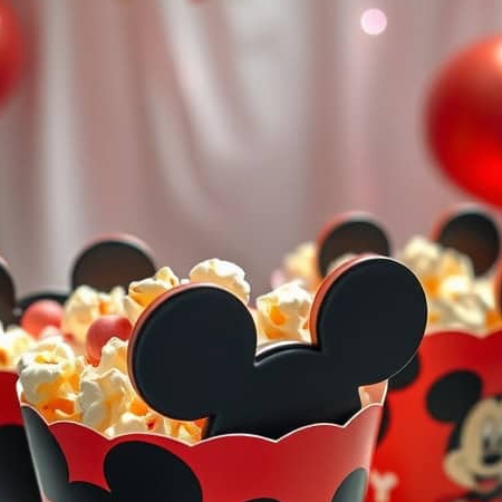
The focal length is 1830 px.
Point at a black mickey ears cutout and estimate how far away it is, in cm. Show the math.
Location: (279, 376)
Opposite edges: (133, 380), (425, 320)
Size in the image = √((425 - 133)² + (380 - 320)²) = 298 px
Actual size ≈ 8.3 cm
Distance from the camera = focal length · actual size / size in the image = 1830 · 8.3 / 298 = 51.0 cm
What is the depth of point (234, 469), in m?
0.514
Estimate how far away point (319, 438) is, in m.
0.522
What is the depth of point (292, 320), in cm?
53.9
